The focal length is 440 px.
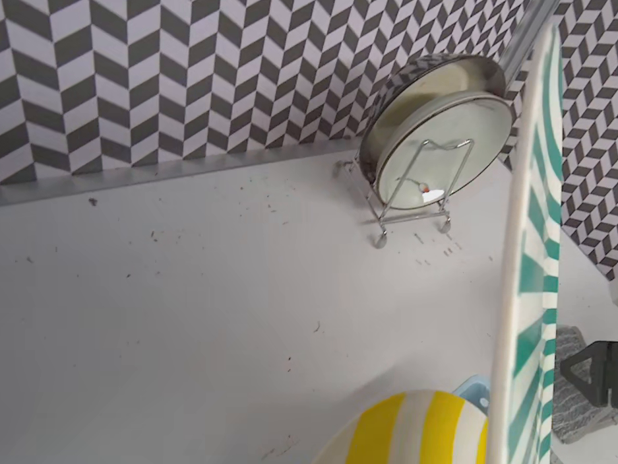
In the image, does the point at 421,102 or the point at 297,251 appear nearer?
the point at 421,102

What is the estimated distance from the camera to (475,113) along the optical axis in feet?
1.484

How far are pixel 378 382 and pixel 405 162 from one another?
21.7 cm

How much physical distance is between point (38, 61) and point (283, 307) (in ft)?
0.823

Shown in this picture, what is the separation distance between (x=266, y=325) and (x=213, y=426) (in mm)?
99

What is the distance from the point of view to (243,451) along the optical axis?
0.368 metres

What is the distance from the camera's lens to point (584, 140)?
659 millimetres

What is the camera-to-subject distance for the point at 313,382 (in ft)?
1.370

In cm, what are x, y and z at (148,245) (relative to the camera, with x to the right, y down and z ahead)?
(-13.7, 1.6, 47.7)

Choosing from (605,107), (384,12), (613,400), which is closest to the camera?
(613,400)

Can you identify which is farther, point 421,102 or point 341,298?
point 341,298

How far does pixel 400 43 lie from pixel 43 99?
0.365m

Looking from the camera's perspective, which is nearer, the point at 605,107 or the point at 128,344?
the point at 128,344

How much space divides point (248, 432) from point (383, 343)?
155 mm

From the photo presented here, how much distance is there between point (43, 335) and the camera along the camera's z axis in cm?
40.3

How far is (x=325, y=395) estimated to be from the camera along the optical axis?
0.412 m

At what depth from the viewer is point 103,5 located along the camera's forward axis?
417 mm

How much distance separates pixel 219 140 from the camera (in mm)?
558

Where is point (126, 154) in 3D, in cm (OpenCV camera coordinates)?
(-16.3, -6.5, 51.9)

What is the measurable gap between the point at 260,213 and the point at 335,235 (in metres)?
0.085

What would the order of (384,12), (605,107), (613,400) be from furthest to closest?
(605,107) → (384,12) → (613,400)

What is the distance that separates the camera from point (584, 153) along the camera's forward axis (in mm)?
665

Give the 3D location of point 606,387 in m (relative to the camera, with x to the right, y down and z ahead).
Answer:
(0.301, 0.148, 0.382)
